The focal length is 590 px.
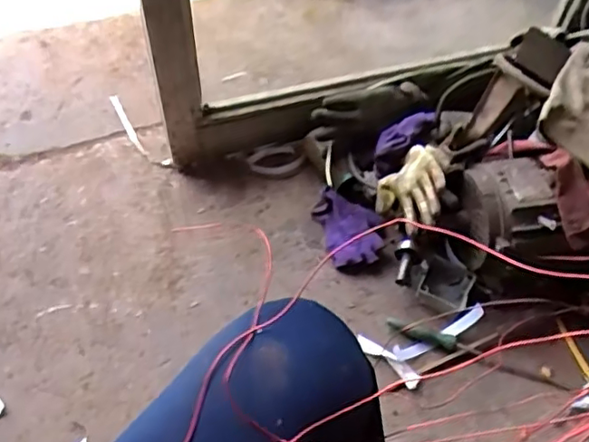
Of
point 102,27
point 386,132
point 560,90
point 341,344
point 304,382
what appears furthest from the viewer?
point 102,27

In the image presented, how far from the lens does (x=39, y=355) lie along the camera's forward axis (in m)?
0.84

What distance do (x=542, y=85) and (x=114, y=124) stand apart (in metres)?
0.70

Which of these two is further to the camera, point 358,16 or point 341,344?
point 358,16

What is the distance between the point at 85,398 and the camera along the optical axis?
80.5 cm

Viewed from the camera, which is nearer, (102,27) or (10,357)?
(10,357)

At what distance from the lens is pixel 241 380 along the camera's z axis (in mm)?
331

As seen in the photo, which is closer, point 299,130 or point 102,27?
point 299,130

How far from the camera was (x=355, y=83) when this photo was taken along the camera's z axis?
0.98m

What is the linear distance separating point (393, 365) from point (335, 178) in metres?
0.31

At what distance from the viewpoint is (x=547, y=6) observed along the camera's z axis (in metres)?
1.07

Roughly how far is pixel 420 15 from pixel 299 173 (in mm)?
470

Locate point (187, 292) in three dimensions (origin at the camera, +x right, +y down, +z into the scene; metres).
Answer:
(-0.160, 0.106, 0.888)

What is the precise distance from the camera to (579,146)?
767 mm

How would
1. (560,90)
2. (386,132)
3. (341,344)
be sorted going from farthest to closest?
(386,132) → (560,90) → (341,344)

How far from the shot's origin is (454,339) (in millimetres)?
851

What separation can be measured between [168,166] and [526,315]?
0.61m

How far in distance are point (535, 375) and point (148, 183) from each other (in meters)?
0.67

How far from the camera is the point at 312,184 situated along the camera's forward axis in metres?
0.98

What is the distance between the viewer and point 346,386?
0.35 m

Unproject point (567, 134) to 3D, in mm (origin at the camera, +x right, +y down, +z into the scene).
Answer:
(355, -112, 773)

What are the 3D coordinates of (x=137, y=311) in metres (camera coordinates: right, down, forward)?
(-0.229, 0.131, 0.867)

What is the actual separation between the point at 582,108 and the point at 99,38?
0.85 metres
